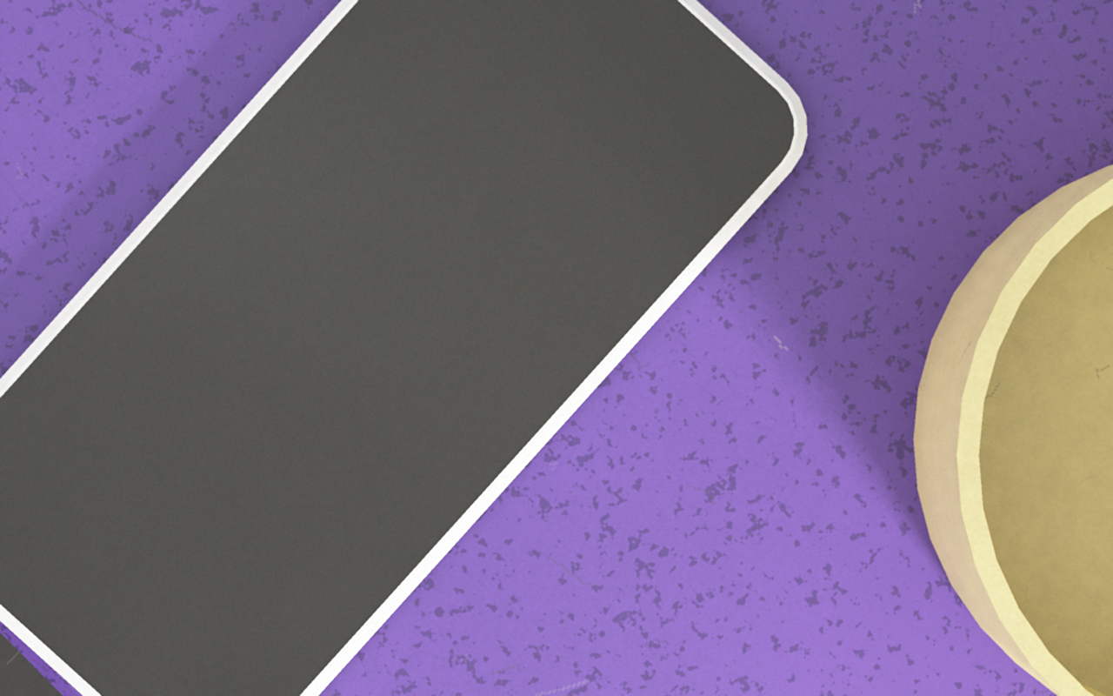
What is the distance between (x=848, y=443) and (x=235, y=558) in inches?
3.80

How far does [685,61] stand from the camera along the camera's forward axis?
69.8 cm

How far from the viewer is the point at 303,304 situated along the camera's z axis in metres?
0.698

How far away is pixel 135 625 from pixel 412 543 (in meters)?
0.044

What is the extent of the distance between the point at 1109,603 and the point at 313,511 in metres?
0.124

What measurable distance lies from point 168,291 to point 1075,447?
0.142 m

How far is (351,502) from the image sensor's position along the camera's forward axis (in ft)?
2.291

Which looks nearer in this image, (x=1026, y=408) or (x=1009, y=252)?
(x=1009, y=252)

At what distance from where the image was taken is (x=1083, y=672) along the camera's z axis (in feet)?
2.304

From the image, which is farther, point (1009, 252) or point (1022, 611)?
point (1022, 611)

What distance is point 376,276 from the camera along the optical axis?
2.290ft

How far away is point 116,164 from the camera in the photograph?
706mm

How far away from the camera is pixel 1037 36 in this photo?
706 millimetres

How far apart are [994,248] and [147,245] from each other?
0.129 meters

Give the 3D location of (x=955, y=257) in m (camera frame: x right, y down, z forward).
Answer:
(0.062, -0.014, 0.706)

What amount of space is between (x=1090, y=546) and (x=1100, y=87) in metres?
0.071

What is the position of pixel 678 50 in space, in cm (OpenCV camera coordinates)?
(1.9, -4.6, 69.8)

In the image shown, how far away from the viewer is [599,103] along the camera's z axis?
2.289ft

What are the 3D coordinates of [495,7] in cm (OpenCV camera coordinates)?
(-0.9, -5.2, 69.8)

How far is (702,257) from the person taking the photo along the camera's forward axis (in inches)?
27.49
